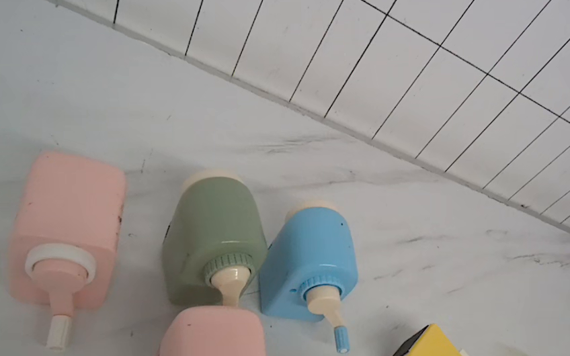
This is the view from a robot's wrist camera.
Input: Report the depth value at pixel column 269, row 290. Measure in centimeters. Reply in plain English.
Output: The distance from the camera to pixel column 269, row 290 is 35.1 centimetres.
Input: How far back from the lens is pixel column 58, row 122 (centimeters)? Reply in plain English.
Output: The estimated depth of pixel column 58, row 122 from the camera is 40.1 centimetres.
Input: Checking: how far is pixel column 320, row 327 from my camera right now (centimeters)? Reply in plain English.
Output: Pixel column 320, row 327 lies at roughly 38.9 centimetres from the camera.
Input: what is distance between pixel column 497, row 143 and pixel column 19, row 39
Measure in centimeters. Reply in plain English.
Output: A string stretched from pixel column 497, row 143 to pixel column 19, row 39 would measure 57.4 centimetres.
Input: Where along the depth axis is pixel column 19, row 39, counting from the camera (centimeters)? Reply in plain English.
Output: The camera depth at pixel column 19, row 39 is 43.6 centimetres.
